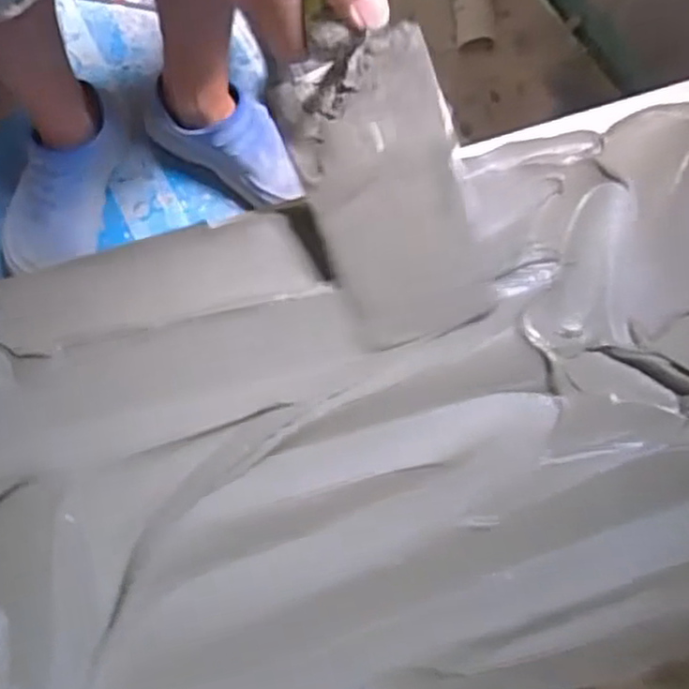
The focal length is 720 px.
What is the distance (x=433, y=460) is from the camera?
457 millimetres

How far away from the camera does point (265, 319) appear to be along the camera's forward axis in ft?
1.526

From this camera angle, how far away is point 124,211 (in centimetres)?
86.6

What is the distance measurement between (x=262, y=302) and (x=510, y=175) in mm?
187

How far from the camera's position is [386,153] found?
1.496ft

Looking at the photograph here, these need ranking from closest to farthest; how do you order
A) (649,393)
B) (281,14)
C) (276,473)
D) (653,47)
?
(281,14) < (276,473) < (649,393) < (653,47)

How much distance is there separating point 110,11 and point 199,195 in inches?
11.48

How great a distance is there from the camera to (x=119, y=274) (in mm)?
481

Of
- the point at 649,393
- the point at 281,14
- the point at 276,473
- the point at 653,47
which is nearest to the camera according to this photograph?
the point at 281,14

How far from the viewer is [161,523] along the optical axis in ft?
1.378

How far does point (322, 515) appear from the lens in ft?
1.439

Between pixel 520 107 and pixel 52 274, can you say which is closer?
pixel 52 274

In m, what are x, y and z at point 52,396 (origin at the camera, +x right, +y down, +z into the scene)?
(-0.190, 0.033, 0.437)

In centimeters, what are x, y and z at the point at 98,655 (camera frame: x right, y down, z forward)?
(-14.8, 18.6, 40.0)

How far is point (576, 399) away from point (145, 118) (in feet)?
2.181

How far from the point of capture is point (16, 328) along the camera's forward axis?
0.453 metres

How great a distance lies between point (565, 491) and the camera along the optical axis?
0.461 m

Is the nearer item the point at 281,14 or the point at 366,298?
the point at 281,14

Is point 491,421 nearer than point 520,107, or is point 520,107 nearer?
point 491,421

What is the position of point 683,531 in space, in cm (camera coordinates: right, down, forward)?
(19.6, 11.3, 46.1)

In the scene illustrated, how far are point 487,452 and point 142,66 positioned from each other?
72.8cm

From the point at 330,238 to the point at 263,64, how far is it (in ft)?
1.790

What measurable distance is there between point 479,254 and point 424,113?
93 mm
